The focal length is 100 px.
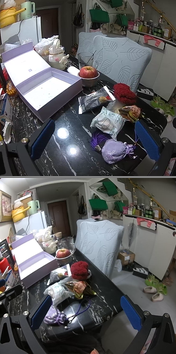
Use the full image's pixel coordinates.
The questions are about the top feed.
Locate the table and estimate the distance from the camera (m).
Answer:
(66,161), 0.187 m

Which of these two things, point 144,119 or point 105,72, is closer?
point 144,119

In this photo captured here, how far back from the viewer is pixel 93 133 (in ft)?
0.841

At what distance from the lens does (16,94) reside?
37.8 centimetres

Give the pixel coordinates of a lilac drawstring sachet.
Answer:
[115, 152]

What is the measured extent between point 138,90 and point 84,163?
58.60 inches

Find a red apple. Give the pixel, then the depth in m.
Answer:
[88,72], 0.392 m

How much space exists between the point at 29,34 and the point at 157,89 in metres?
2.048

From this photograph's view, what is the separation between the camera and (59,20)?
3030 millimetres

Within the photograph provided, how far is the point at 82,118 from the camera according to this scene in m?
0.302

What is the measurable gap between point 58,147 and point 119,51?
0.603 meters

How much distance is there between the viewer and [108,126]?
0.233 metres

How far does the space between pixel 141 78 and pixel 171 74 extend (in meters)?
0.582

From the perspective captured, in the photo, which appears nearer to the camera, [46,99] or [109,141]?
[109,141]

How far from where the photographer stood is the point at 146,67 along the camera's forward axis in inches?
55.56

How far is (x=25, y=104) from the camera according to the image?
0.348 m

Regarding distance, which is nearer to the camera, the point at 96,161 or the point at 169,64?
the point at 96,161

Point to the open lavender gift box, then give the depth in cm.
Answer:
(50, 91), 40.9 cm

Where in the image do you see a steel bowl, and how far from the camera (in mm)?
(89, 81), 403 mm

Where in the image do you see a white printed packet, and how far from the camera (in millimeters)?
[108, 123], 234 millimeters

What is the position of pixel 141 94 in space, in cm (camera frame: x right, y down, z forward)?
(85.4, 10.4, 140.0)

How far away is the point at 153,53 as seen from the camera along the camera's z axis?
1220 millimetres

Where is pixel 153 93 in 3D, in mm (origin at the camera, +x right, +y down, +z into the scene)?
(1070, 74, 1338)
